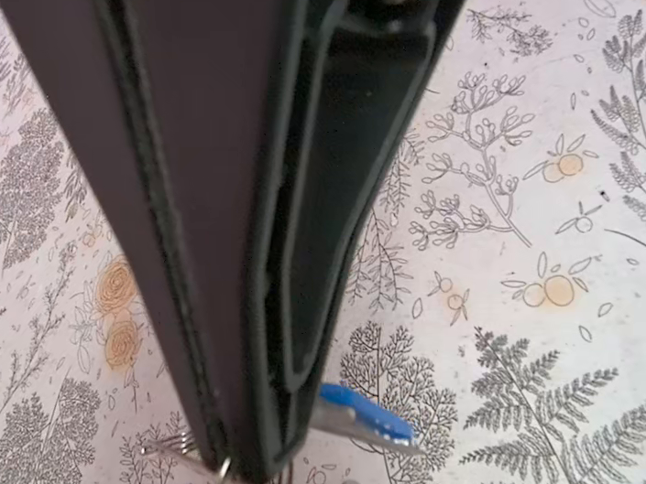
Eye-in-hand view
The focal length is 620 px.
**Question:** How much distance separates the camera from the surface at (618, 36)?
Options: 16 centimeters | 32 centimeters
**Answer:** 32 centimeters

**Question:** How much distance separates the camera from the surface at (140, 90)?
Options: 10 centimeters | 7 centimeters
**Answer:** 7 centimeters

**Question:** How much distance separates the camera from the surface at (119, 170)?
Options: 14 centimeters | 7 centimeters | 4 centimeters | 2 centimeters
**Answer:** 7 centimeters

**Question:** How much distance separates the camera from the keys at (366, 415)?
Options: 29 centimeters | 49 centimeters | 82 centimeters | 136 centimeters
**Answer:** 29 centimeters

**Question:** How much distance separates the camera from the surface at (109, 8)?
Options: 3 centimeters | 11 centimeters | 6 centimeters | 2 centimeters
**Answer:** 6 centimeters

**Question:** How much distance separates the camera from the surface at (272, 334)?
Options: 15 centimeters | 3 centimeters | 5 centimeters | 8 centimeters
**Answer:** 8 centimeters

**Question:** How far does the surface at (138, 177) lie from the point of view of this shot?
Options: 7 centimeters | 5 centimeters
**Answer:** 7 centimeters

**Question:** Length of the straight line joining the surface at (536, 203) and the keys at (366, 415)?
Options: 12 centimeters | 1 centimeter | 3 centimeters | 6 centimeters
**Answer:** 12 centimeters

